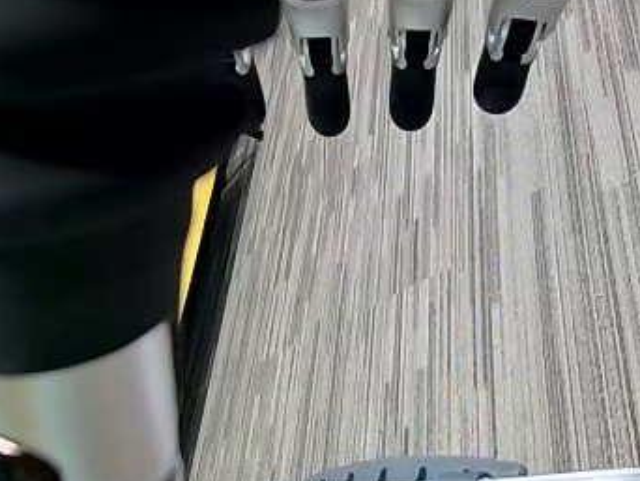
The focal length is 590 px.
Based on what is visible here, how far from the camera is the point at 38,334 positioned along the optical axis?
6.7cm

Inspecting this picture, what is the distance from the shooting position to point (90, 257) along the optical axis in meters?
0.064

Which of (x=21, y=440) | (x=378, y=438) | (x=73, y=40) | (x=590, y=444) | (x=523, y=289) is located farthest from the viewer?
(x=378, y=438)

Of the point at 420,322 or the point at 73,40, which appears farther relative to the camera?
the point at 420,322

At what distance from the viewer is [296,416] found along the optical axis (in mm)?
1174

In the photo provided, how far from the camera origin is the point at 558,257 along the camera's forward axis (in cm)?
72.6

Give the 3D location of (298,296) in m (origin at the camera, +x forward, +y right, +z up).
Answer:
(1.337, -0.047, -0.126)

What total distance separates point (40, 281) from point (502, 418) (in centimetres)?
74.1

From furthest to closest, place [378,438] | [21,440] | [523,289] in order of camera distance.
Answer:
1. [378,438]
2. [523,289]
3. [21,440]

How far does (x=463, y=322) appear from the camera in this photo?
2.771ft

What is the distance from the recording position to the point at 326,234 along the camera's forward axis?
1313 mm

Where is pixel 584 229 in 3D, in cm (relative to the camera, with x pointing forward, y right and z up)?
(70.1, 32.2, 1.4)

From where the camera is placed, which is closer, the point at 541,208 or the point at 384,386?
the point at 541,208

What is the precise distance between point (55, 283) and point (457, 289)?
84.8cm

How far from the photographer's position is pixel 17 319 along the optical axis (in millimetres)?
65

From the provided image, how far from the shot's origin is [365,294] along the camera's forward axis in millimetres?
1092

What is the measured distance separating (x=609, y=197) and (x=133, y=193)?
0.724 metres

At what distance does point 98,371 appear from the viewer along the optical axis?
72 millimetres

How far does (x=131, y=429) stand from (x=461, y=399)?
77.6 centimetres

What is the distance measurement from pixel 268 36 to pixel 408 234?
3.213 ft

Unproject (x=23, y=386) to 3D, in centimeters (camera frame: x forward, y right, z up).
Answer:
(7.0, -3.4, -1.7)

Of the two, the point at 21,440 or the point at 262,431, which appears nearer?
the point at 21,440
